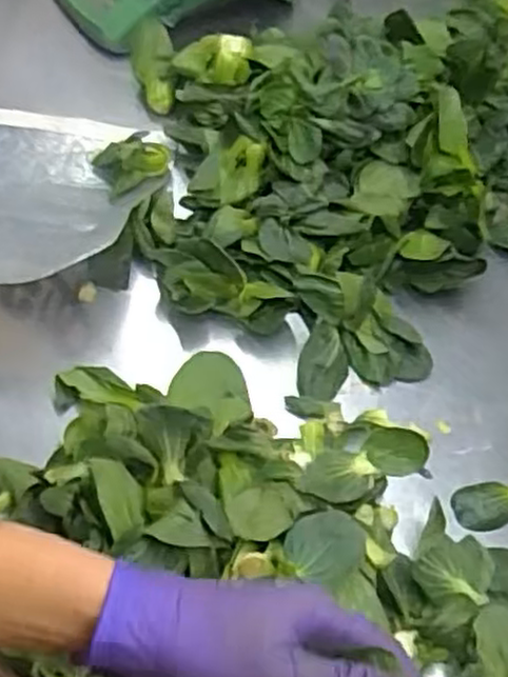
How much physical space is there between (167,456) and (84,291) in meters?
0.216

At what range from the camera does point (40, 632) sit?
0.371 metres

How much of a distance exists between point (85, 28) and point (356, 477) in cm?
67.4

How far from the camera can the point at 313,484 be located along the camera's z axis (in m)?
0.607

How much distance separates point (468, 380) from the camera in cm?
71.6

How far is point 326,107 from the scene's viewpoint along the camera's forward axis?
2.492 feet

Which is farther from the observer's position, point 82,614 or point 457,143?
point 457,143

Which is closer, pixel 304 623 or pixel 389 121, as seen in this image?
pixel 304 623

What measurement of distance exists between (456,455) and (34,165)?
20.95 inches

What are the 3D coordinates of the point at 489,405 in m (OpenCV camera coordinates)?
(0.214, 0.061, 0.705)

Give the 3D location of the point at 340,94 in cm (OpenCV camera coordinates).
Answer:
(8.7, -24.4, 75.6)

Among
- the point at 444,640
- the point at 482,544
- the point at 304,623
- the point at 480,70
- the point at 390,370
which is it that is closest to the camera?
the point at 304,623

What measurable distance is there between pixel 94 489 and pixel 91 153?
428 millimetres

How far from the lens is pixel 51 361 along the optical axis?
72.8 centimetres

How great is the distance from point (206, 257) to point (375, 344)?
17.5cm

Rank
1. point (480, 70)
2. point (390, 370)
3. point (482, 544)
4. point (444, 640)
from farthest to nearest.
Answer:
point (480, 70) → point (390, 370) → point (482, 544) → point (444, 640)

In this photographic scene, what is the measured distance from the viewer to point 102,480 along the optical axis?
0.560 metres

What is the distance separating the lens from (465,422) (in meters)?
0.694

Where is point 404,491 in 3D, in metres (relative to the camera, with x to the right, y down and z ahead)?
(0.126, 0.128, 0.653)

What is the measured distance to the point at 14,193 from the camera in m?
0.798

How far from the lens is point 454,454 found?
672 mm

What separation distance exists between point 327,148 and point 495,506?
382 millimetres

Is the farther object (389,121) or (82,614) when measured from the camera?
(389,121)
